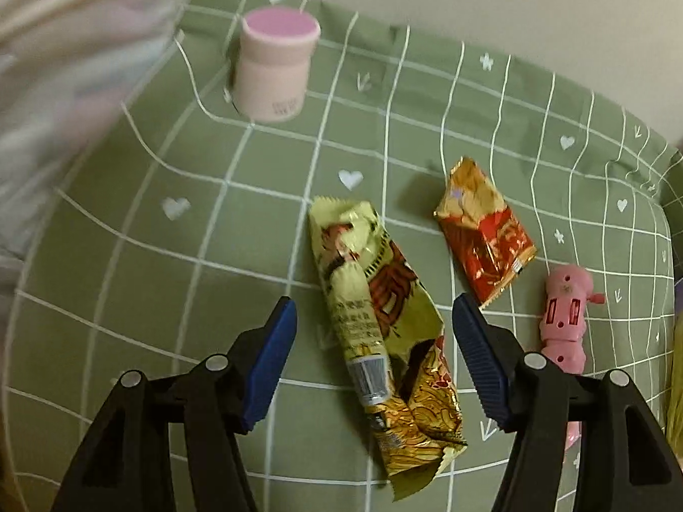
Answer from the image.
- What's the minimum gripper opening that fits around the long yellow-green snack wrapper at (388, 324) in centimeters? Number only.
= 4.3
- Quick check: how far is the orange wrapper at (492, 247) from the long yellow-green snack wrapper at (388, 324) in centimeters? Number only.
= 8.7
